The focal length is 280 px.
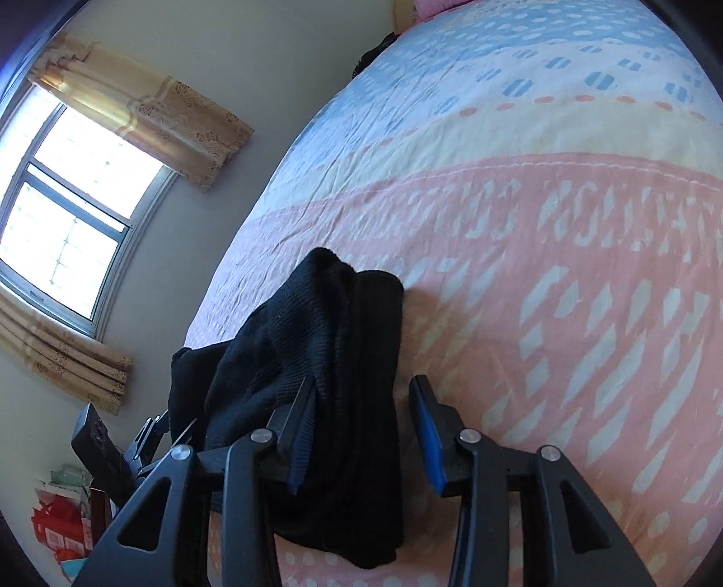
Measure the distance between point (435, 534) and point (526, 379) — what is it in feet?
0.23

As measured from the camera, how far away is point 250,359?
0.16 m

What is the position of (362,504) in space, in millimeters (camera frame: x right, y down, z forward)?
(-1, 76, 90)

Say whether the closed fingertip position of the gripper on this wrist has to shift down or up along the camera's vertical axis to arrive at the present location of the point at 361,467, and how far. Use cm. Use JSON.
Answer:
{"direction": "down", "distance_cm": 2.4}

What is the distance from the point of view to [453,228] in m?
0.14

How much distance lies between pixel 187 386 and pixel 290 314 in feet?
0.61

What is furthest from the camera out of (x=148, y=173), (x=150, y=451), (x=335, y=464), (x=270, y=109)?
(x=270, y=109)

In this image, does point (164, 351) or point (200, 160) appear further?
point (164, 351)

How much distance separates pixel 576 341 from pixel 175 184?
4.760ft

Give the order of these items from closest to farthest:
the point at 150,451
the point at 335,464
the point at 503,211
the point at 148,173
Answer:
1. the point at 335,464
2. the point at 503,211
3. the point at 150,451
4. the point at 148,173

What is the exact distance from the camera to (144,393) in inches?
40.29

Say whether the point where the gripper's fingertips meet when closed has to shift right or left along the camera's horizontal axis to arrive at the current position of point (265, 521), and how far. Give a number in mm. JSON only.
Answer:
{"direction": "left", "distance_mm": 23}

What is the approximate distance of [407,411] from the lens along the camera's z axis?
0.372 ft

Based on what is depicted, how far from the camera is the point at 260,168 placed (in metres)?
1.19

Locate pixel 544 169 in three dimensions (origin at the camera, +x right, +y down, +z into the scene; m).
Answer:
(0.092, -0.073, 0.106)

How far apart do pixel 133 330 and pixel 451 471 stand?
143.9 cm

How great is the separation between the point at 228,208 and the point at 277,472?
136.5 centimetres

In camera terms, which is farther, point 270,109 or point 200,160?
point 270,109

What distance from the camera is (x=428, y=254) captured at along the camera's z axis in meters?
0.14

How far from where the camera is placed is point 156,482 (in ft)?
0.16

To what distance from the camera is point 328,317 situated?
0.380 ft

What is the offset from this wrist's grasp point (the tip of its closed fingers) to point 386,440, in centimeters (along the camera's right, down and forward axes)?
(0.8, 1.5, -2.8)

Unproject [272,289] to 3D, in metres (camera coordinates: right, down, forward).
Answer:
(-0.089, -0.021, 0.258)

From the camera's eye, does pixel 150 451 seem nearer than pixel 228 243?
Yes

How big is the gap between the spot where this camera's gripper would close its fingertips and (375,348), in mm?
24

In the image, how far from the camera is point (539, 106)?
0.386 feet

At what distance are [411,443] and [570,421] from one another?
0.211 feet
